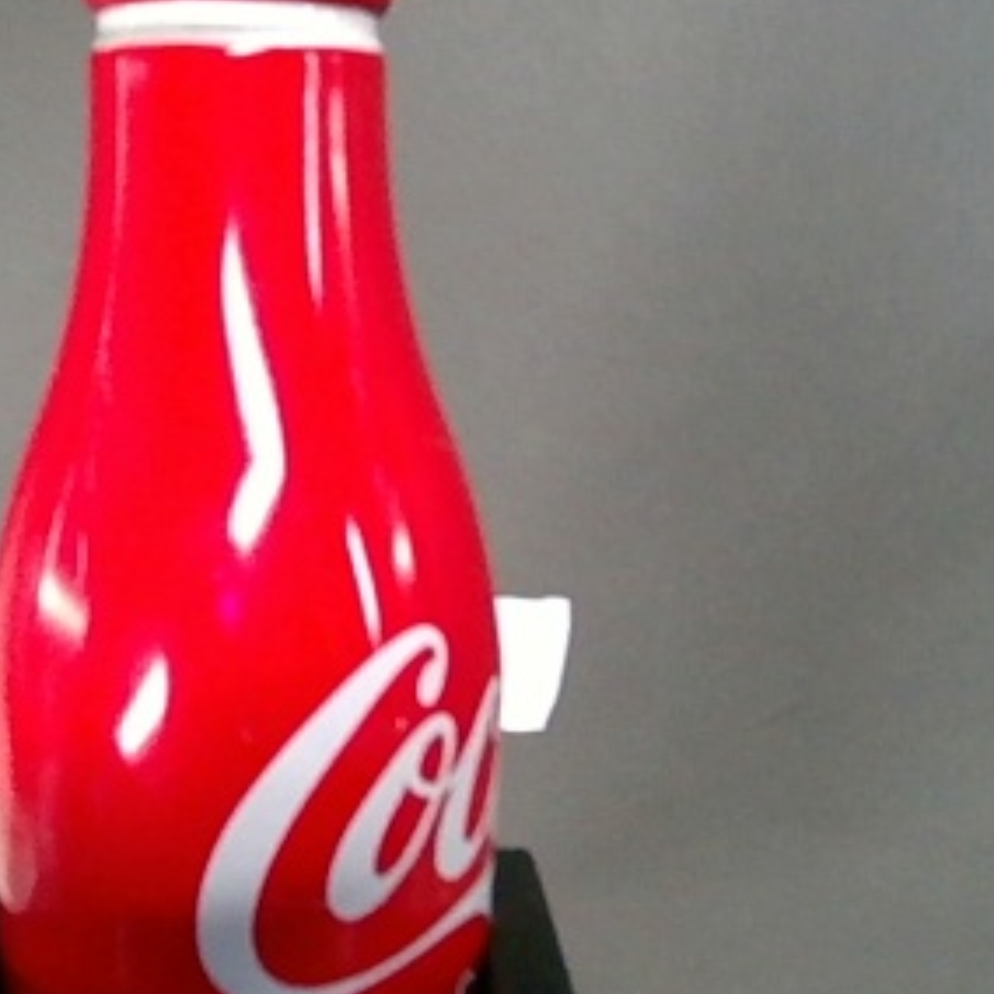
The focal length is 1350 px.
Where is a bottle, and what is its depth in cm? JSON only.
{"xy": [239, 624], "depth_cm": 10.6}
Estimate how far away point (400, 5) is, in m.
0.275
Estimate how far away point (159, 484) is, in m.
0.108
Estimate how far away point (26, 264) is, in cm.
28.4
